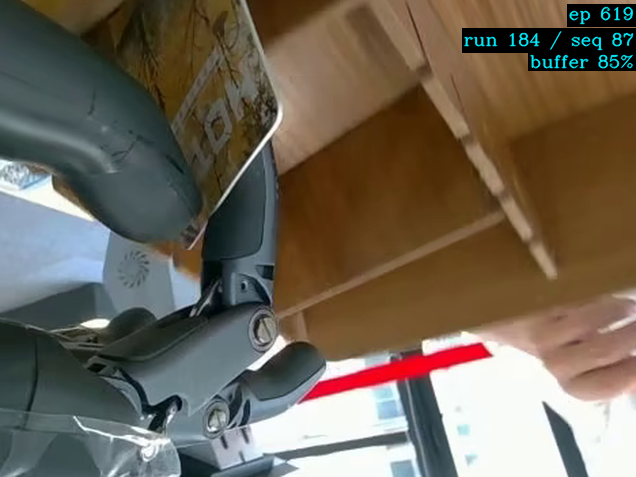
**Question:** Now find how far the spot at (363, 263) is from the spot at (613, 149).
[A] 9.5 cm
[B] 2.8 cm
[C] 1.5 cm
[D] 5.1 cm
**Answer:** [A] 9.5 cm

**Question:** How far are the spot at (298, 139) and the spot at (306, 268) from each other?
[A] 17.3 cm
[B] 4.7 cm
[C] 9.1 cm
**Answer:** [B] 4.7 cm

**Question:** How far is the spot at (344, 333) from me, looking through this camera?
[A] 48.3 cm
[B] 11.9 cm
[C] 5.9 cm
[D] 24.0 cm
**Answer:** [D] 24.0 cm

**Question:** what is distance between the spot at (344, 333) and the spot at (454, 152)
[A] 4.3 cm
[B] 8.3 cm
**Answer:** [B] 8.3 cm

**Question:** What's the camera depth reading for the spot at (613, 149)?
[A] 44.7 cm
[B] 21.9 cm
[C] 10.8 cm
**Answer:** [B] 21.9 cm

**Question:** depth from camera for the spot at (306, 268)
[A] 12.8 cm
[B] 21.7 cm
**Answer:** [B] 21.7 cm

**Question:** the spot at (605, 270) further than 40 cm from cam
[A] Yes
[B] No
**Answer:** [B] No

